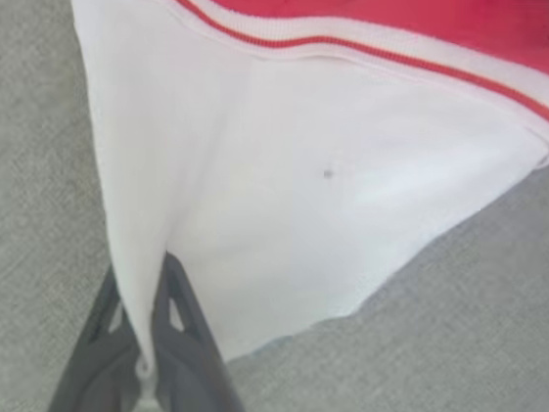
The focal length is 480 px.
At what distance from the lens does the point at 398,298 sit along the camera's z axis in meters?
0.20

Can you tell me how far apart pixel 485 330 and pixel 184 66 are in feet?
0.52

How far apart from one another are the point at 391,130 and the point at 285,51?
0.04 meters

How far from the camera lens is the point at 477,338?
8.18 inches

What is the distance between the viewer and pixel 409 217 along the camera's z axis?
0.17m

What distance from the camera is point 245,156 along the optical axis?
15.6 cm

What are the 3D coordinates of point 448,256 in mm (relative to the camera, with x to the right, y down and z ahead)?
(65, 20, 202)

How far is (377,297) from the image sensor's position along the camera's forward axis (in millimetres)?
196

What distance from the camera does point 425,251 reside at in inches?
7.83

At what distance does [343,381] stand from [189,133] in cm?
11.7

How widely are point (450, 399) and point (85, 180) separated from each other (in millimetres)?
170

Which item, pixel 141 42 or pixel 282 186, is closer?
pixel 141 42

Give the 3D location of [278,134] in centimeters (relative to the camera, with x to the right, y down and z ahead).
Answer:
(0.0, -2.3, 16.0)

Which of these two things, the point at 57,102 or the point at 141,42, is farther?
the point at 57,102

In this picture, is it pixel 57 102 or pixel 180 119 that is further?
pixel 57 102

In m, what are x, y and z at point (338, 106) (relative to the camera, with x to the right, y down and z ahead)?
(0.019, -0.032, 0.163)

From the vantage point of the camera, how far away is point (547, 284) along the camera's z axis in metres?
0.21

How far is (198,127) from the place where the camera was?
5.77 inches

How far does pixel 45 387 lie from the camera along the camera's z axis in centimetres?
16.8

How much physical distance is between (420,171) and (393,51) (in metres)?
0.04

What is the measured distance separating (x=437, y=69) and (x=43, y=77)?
13.5 centimetres
